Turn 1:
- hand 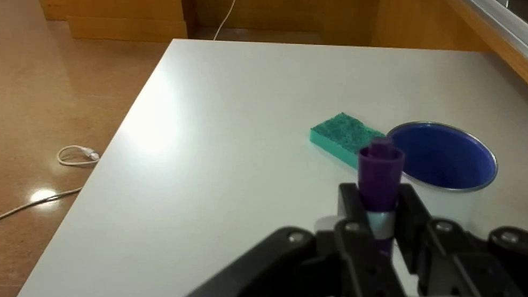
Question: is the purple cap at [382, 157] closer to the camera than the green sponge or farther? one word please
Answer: Closer.

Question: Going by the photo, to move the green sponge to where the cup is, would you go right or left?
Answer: Right.

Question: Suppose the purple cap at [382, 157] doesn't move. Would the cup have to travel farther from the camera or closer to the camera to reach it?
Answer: Closer.

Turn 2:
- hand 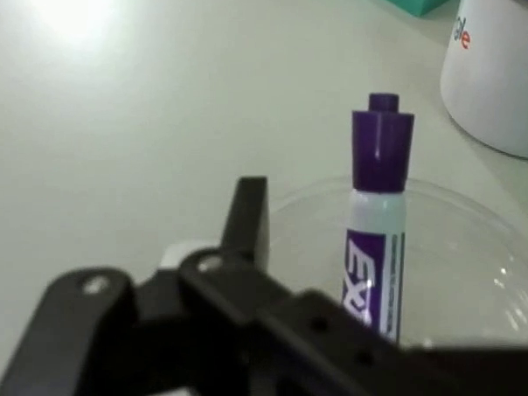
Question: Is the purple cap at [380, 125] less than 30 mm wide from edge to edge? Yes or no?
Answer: Yes.

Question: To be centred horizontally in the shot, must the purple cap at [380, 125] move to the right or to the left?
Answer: Left.

